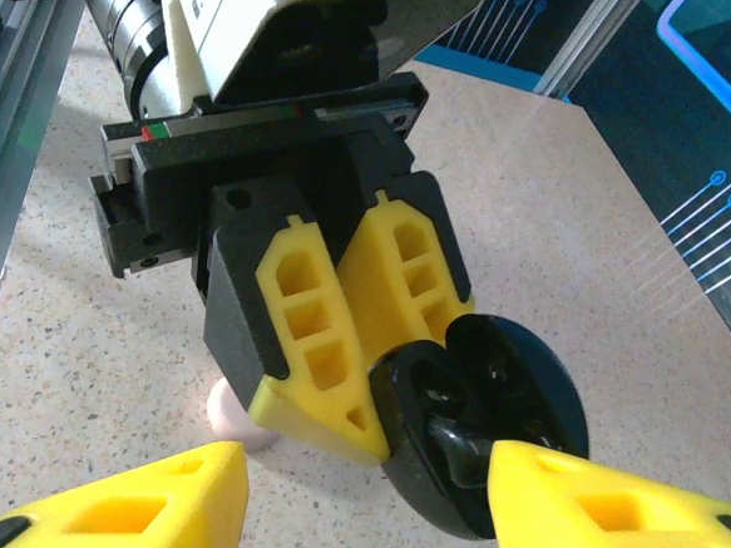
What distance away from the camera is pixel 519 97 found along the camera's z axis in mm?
737

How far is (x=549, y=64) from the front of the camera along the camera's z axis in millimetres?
828

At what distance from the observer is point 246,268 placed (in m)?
0.11

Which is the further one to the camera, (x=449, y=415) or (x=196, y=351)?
(x=196, y=351)

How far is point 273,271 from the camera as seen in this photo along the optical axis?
0.372 ft

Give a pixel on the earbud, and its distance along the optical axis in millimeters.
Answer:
(459,450), 103 millimeters

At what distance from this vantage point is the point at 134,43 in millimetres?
147

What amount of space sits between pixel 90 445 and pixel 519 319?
34.7cm

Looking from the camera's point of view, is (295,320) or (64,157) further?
(64,157)

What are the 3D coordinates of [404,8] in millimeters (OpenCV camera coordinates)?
(8, -53, 98)

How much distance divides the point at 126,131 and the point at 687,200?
69.9 cm

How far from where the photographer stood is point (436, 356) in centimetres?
11.6

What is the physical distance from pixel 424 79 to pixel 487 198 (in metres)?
0.22

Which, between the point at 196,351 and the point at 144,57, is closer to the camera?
the point at 144,57

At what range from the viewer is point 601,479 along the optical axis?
0.236 ft

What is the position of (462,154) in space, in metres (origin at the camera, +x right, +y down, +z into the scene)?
(0.113, -0.139, 0.579)

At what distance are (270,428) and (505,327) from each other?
0.205ft

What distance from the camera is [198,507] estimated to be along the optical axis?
0.07 meters
